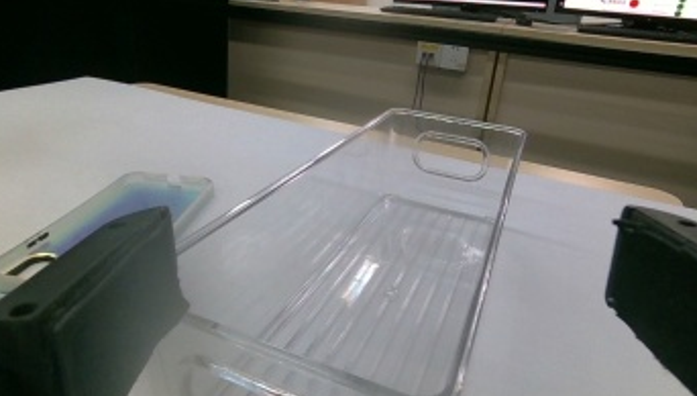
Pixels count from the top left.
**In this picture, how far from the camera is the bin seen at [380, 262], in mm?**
275

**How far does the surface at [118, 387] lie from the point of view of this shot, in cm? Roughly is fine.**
7

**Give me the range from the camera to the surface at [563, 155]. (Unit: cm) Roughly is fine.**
149

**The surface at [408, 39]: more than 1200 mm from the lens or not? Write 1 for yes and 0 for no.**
1

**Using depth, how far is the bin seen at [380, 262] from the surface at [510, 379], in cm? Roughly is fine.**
10

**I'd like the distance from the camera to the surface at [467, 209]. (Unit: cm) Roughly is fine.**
34

